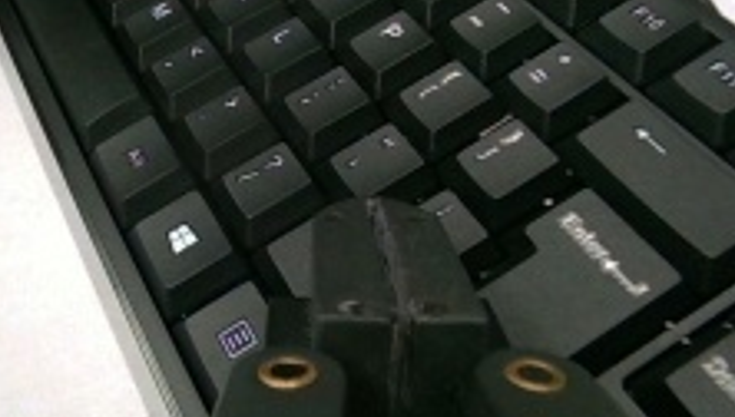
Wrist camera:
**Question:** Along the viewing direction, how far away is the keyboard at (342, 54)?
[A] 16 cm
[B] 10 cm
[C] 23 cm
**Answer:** A

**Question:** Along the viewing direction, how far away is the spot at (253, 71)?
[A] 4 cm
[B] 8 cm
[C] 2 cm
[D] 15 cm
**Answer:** D

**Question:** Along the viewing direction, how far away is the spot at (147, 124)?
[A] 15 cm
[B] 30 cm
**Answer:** A

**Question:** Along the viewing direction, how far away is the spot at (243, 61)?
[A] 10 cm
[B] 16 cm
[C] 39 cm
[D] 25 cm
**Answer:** B

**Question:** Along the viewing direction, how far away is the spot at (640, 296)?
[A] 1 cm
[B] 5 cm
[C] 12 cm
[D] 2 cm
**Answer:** C

